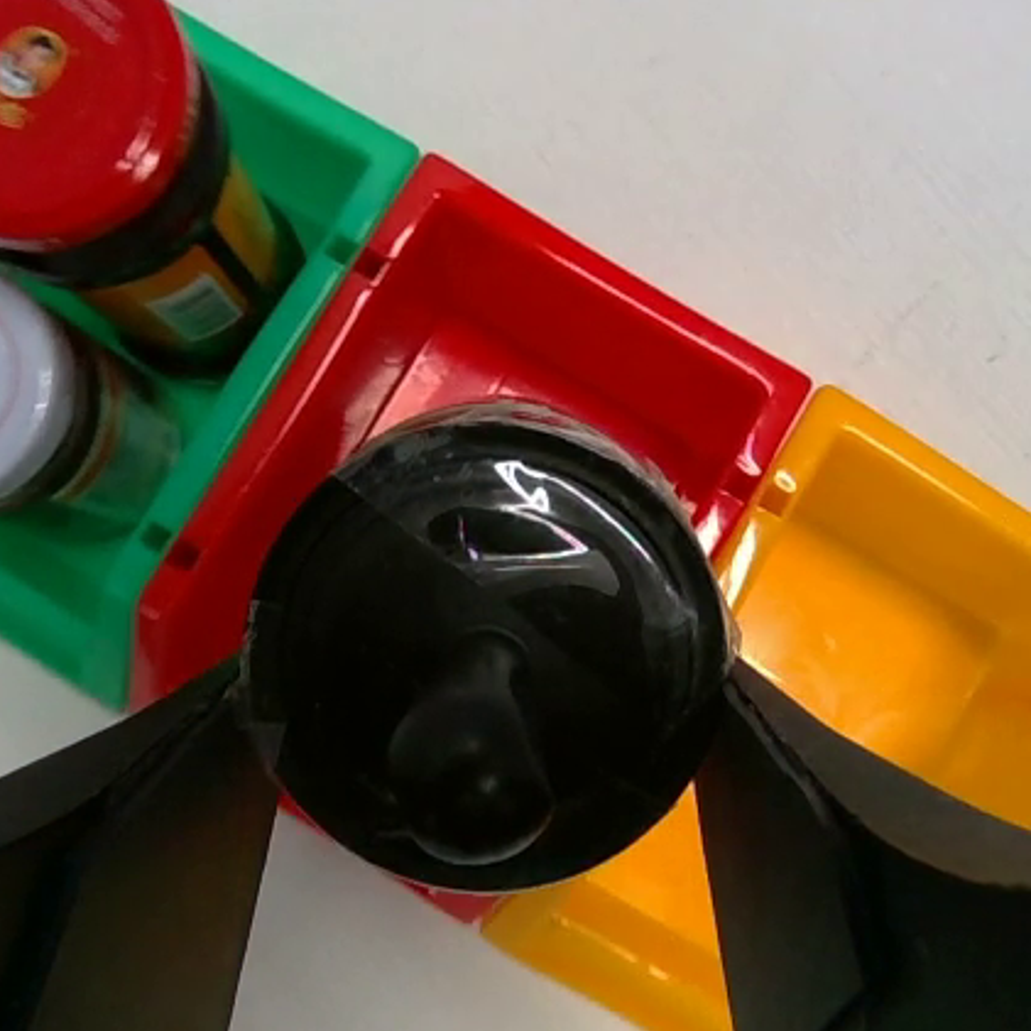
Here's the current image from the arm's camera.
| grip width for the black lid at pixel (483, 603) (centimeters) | 6.0 |
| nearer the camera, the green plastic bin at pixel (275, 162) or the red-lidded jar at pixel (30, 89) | red-lidded jar |
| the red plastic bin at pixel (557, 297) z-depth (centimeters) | 26.5 |
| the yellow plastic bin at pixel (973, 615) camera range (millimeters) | 306 |
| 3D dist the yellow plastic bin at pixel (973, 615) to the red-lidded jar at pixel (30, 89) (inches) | 11.4 |
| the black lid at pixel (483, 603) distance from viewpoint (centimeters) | 11.3 |
